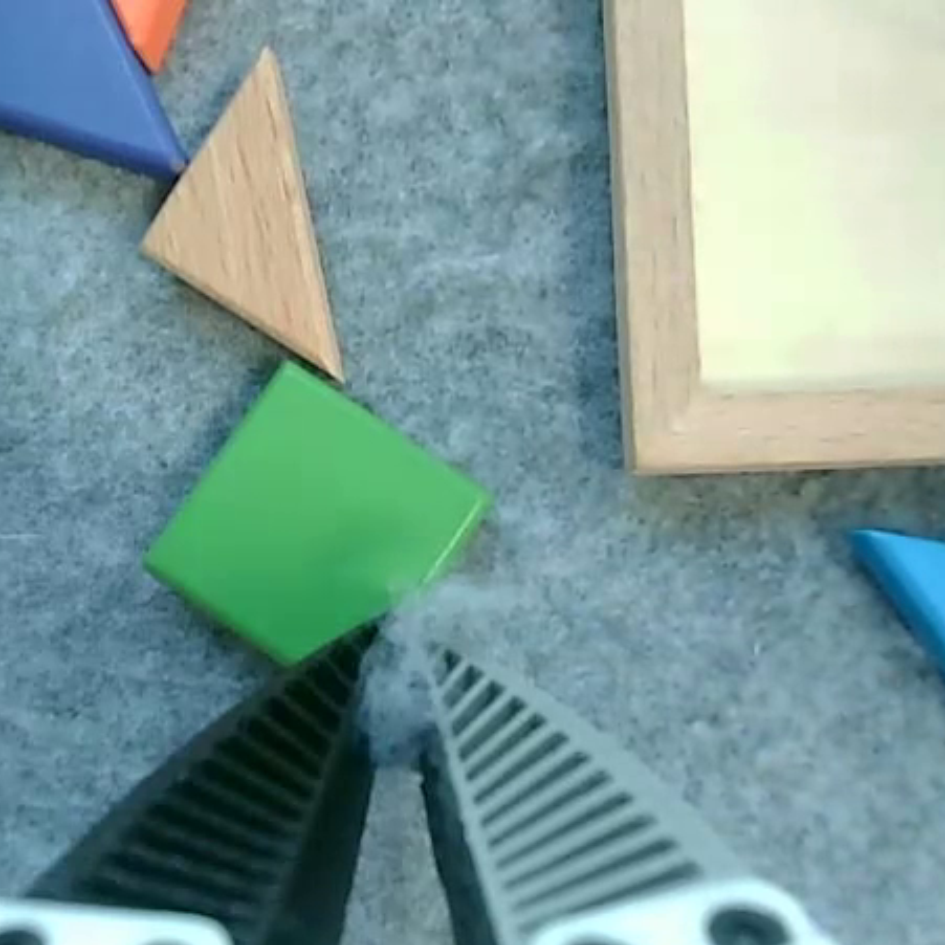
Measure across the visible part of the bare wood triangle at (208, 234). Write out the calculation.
Real size ~ 2.4 cm
Endpoints: (143, 248), (309, 213)
Size in pixels = sqrt((309 - 143)**2 + (248 - 213)**2) = 170 px
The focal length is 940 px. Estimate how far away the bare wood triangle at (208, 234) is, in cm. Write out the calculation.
Depth = focal length * real size / size in pixels = 940 * 2.4 / 170 = 13.3 cm
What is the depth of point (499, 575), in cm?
13.7
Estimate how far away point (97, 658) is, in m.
0.14
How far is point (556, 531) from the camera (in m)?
0.14
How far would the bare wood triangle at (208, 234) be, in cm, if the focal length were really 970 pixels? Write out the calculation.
Depth = focal length * real size / size in pixels = 970 * 2.4 / 170 = 13.7 cm
